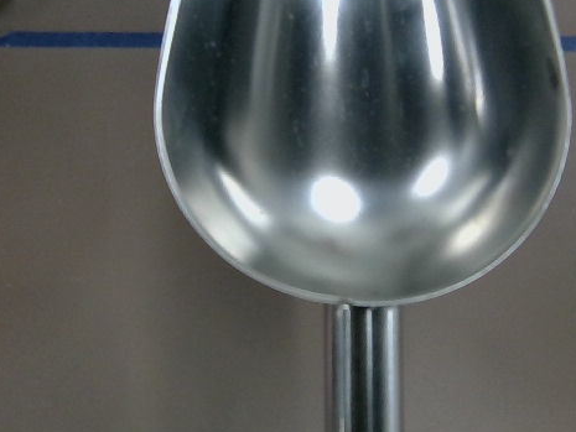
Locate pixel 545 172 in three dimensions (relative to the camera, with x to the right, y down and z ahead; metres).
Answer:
(0.061, -0.010, 0.132)

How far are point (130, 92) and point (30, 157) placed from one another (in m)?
0.080

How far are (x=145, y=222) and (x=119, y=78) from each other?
0.096 meters

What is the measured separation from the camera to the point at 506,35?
142mm

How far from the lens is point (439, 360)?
1.391 ft

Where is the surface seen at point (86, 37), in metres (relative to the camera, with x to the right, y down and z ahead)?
(-0.128, -0.114, 0.371)

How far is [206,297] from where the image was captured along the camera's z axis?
40.9 cm

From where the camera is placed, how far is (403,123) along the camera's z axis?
0.135 metres

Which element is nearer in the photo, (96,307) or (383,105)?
(383,105)

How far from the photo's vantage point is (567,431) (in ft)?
1.441

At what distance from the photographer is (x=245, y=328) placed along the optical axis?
415 mm

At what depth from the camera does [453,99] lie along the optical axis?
0.447 feet

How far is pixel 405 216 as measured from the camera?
13.0 centimetres

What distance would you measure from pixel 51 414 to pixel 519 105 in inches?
15.93

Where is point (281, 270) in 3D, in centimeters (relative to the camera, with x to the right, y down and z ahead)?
(-0.1, 1.2, 12.6)

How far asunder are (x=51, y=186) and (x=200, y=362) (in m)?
0.160

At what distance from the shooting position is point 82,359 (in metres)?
0.416

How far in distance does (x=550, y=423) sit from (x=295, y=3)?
41.8cm

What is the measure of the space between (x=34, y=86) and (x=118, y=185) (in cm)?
8.1

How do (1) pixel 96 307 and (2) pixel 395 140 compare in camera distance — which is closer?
(2) pixel 395 140
